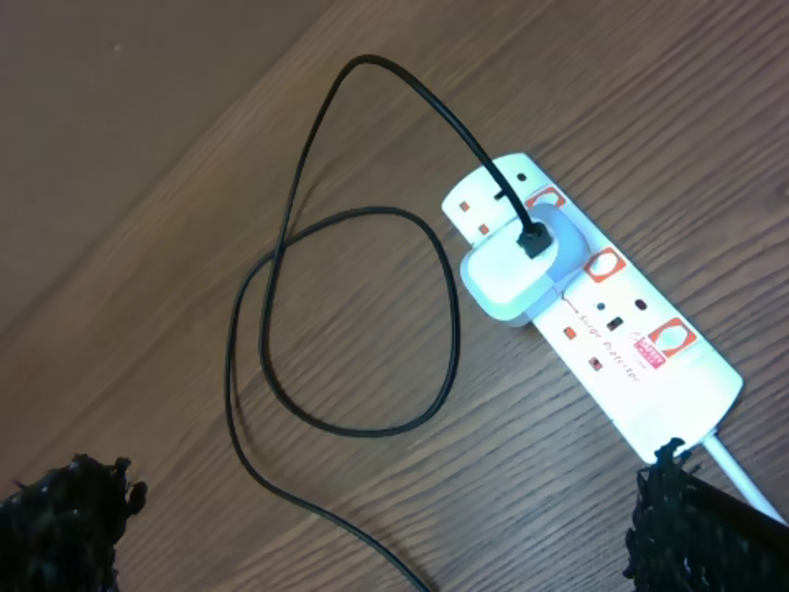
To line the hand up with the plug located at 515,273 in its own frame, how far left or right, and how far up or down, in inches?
Go 2.8 in to the right and 1.7 in down.
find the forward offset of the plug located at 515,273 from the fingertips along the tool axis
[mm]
Around 204 mm to go.
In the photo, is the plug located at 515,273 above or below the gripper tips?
The plug located at 515,273 appears above the gripper tips in the photo.
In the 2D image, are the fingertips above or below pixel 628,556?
The fingertips appear above pixel 628,556 in the 2D image.
